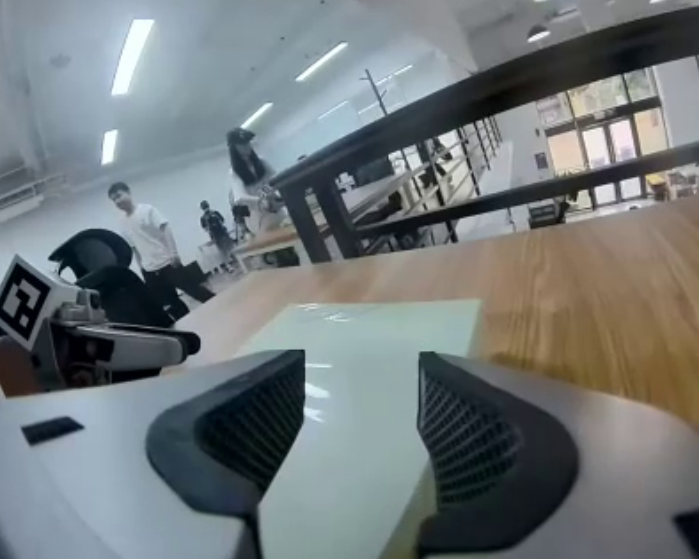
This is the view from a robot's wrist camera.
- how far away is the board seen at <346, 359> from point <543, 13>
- Approximately 769 cm.
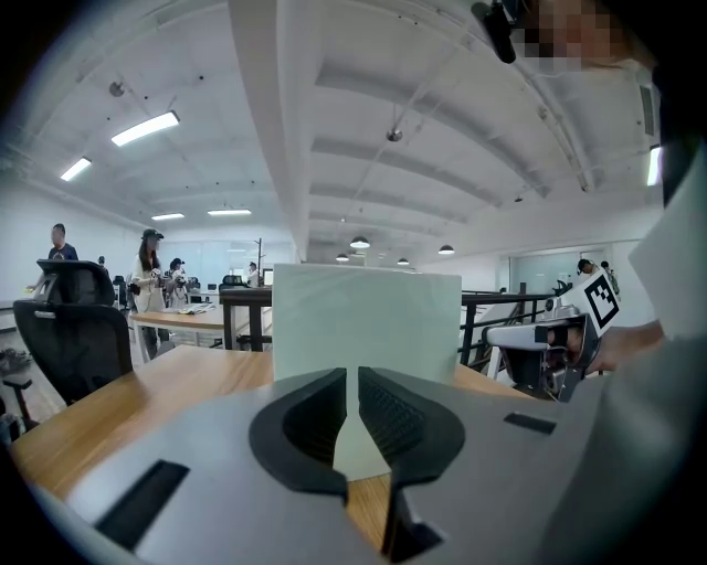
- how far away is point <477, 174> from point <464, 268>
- Approximately 347 cm.
